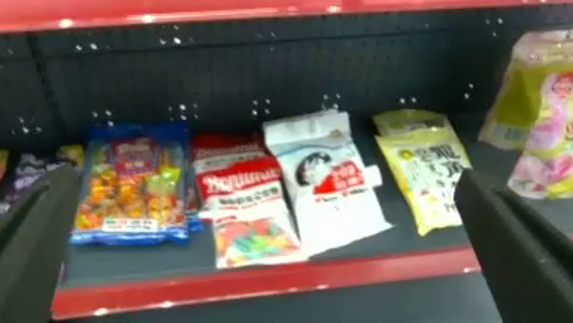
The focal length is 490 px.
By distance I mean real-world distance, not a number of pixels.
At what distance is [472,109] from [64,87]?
28.14 inches

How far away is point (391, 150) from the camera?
817mm

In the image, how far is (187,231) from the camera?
666mm

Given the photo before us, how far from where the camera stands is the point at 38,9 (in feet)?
1.149

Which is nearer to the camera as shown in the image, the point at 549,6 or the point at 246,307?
the point at 549,6

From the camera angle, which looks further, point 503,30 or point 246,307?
point 246,307

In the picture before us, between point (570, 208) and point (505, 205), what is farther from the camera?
point (570, 208)

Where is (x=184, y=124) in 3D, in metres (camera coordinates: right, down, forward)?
(-0.177, -0.060, 0.829)

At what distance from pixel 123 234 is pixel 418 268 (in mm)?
423

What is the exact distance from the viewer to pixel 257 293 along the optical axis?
672 mm

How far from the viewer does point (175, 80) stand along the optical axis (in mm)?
773

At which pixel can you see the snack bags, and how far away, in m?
(130,198), 0.686 m

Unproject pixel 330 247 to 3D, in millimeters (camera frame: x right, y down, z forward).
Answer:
(58, 122, 694)

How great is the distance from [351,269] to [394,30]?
0.376m

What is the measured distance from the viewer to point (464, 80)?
909 millimetres

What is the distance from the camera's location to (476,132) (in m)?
0.916

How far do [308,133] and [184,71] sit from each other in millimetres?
216

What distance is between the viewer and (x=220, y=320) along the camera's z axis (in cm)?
100.4
